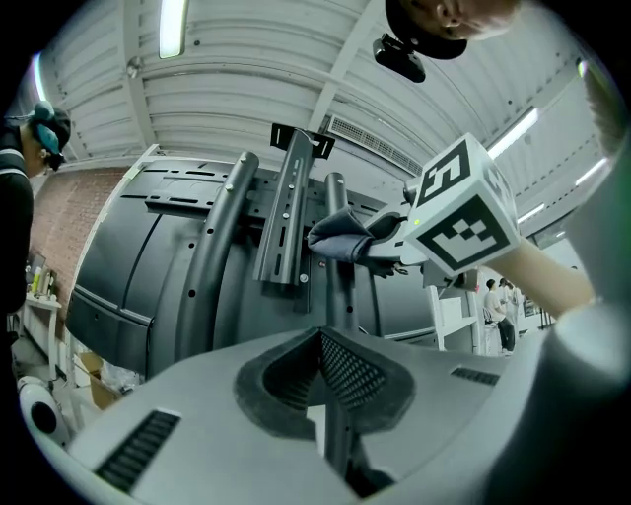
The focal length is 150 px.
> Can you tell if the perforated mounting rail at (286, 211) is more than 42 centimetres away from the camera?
no
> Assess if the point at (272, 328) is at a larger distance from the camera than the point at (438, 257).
yes
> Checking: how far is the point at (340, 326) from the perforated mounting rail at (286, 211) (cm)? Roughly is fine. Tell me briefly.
They're about 24 centimetres apart.
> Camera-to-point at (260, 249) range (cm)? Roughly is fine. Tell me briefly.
Looks like 25 centimetres.
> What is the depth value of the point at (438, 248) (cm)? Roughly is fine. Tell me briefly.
The depth is 9 centimetres.
